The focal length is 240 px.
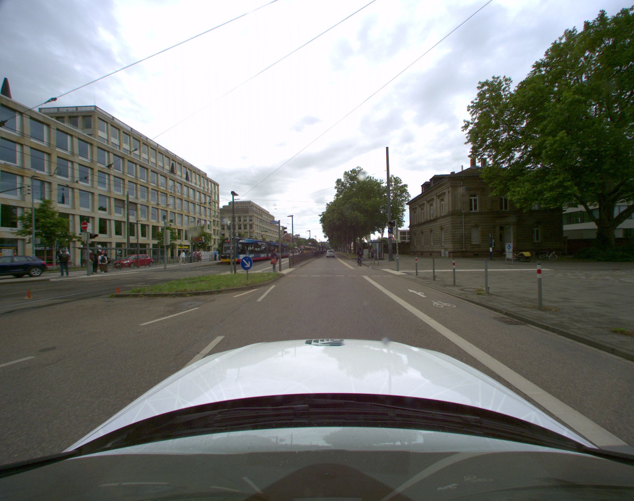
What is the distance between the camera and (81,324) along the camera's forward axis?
518 cm

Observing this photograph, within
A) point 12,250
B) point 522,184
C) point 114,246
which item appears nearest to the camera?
point 522,184

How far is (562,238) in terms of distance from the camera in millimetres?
28127

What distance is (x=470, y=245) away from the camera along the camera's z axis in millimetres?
28654

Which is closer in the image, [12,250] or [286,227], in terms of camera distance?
[286,227]

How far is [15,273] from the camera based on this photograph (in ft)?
53.5

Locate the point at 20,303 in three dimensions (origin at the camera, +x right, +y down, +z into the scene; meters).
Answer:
(-9.87, 1.75, 7.78)

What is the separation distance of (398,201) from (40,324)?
52037mm

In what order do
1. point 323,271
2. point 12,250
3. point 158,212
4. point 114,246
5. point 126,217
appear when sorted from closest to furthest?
1. point 323,271
2. point 12,250
3. point 126,217
4. point 114,246
5. point 158,212

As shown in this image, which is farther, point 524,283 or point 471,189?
point 471,189

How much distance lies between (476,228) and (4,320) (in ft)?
116

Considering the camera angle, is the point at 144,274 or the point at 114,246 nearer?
the point at 144,274

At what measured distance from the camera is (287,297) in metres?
7.62

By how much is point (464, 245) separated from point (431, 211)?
886cm

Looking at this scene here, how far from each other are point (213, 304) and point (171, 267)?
845 inches

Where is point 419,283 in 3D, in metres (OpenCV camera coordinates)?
(4.28, 1.50, 10.38)

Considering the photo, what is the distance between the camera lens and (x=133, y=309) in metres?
6.43

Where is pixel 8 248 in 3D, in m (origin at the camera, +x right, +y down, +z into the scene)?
(-35.45, -0.06, 26.88)

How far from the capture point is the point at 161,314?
5781 mm

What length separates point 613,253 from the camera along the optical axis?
2056 cm

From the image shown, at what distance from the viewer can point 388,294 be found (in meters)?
7.89

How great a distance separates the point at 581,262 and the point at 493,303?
21.3 metres

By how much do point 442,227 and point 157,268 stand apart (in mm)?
33447
